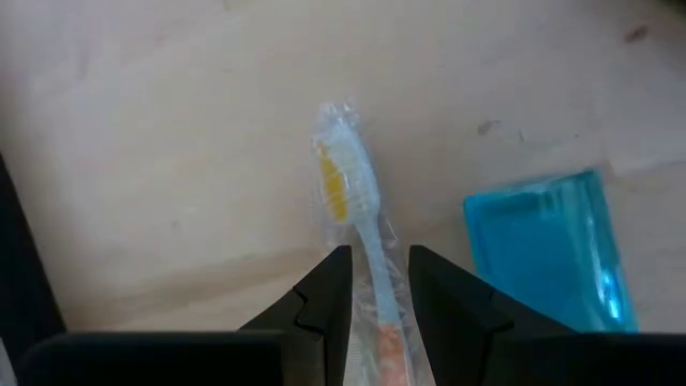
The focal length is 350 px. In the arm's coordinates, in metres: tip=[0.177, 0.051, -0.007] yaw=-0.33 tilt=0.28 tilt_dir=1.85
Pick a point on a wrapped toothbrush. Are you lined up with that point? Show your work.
Wrapped toothbrush: pixel (348, 204)
Where the gripper would land: (378, 254)
Error right in the picture ≈ -0.010 m
Error up in the picture ≈ 0.017 m
Picture right, in the arm's axes = (cos(yaw), sin(yaw)) = (cos(-0.33), sin(-0.33)) = (0.946, -0.324)
Picture up, in the arm's axes = (-sin(yaw), cos(yaw)) = (0.324, 0.946)
Move = error right × picture right + error up × picture up = -0.010 × (0.946, -0.324) + 0.017 × (0.324, 0.946) = (-0.004, 0.019) m
New position = tip + move = (0.177, 0.051) + (-0.004, 0.019) = (0.173, 0.070) m
Distance to move = √((-0.004)² + 0.019²) = 0.019 m
Lined up (within 0.02 m)? 0.019 < 0.02, so yes
